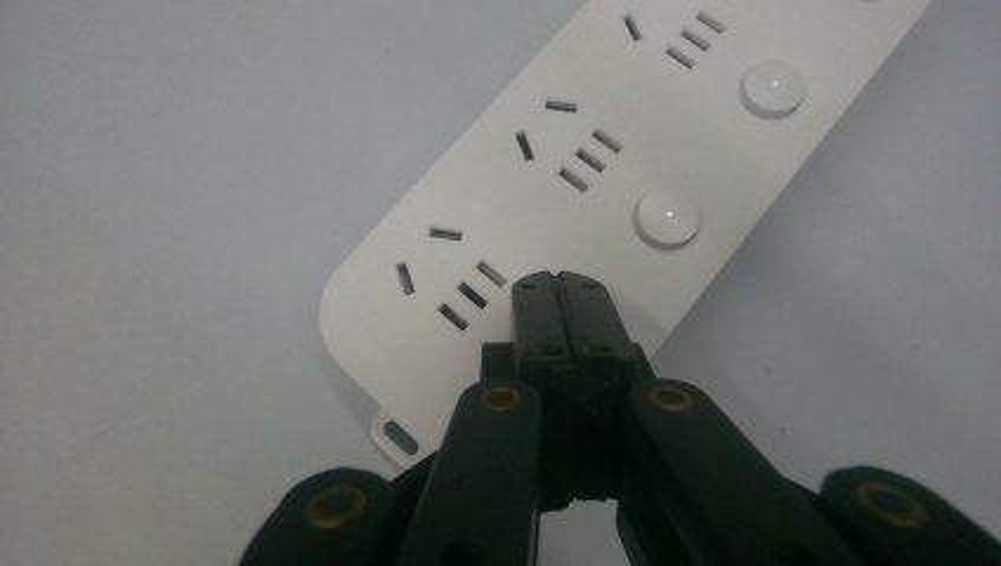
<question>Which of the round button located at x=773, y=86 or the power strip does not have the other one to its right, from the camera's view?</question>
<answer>The round button</answer>
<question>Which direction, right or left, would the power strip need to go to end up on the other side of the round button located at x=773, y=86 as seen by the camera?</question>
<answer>Right</answer>
